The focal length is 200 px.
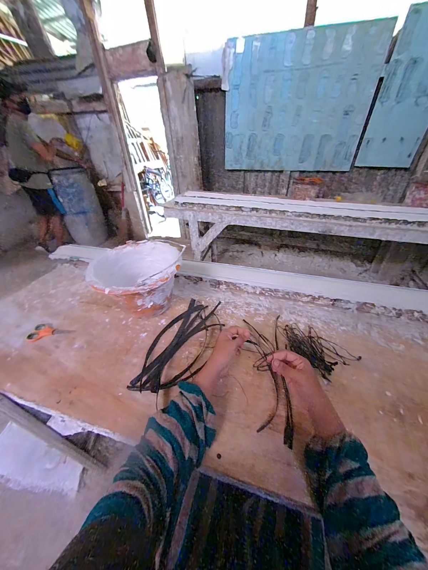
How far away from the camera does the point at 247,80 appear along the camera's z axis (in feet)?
5.88

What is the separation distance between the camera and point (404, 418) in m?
0.40

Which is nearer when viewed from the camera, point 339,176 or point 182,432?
point 182,432

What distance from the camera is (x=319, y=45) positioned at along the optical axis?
151.8 cm

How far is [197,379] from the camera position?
1.362 feet

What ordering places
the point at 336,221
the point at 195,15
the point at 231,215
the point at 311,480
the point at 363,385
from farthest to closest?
the point at 195,15 → the point at 231,215 → the point at 336,221 → the point at 363,385 → the point at 311,480

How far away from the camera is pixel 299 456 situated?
352 mm

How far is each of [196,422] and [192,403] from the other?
0.03 meters

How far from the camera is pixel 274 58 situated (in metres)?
1.63

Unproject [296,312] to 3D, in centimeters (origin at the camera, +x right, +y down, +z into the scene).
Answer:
(26.2, 8.9, 63.2)

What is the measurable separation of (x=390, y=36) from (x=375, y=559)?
2.60 m

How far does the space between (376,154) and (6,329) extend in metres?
2.70

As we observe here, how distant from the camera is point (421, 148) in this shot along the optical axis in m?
1.65

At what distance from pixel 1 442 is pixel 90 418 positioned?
45.94 inches

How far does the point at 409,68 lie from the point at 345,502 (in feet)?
8.44

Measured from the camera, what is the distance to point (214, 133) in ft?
7.21

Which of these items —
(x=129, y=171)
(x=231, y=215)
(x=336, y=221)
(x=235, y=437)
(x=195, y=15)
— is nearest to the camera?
(x=235, y=437)

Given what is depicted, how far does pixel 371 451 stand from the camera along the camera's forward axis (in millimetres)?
364

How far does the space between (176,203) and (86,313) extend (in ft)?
3.70

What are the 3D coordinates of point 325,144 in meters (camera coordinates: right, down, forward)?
(1.059, -1.329, 1.882)

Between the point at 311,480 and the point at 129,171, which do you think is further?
the point at 129,171

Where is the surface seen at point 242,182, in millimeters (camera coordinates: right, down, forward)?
(335, -1217, 2351)

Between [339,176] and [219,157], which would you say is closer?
[339,176]
